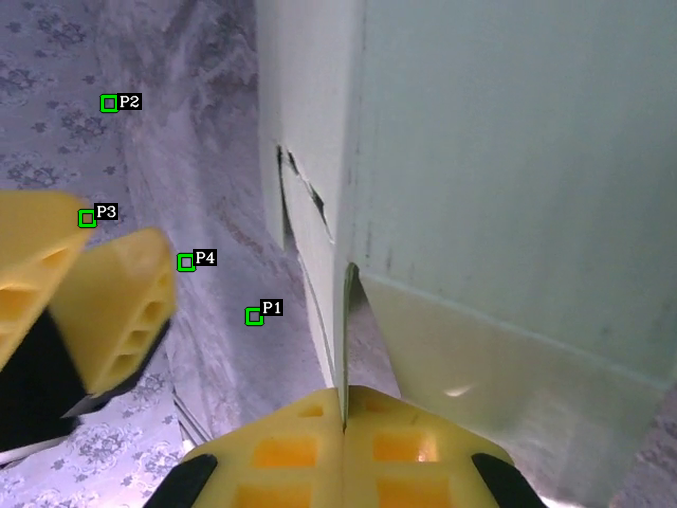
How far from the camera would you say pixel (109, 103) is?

around 49.3 cm

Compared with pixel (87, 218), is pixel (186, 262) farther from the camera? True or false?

true

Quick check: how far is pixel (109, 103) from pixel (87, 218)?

around 45.9 cm

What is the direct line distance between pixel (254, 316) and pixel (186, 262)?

around 14.0 cm

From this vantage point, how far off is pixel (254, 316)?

around 23.9 cm

